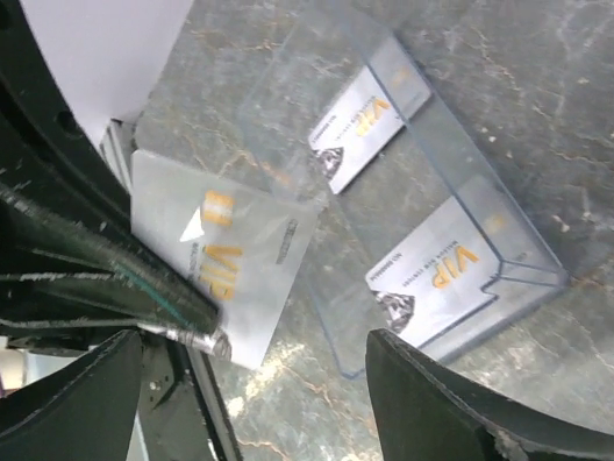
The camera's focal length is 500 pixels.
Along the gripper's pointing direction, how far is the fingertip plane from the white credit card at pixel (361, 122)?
roughly 8.2 inches
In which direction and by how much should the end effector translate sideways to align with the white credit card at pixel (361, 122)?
2.7 inches to the right
